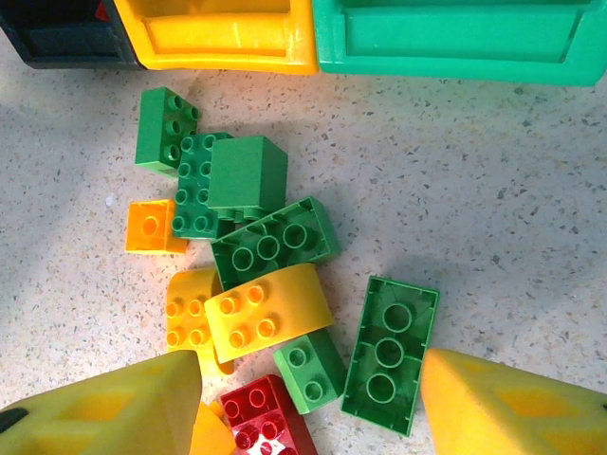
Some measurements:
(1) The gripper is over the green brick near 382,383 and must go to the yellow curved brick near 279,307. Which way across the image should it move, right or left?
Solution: Left
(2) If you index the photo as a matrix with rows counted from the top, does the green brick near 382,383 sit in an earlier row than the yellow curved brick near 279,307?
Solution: No
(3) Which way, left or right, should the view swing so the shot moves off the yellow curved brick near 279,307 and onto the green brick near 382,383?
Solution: Right
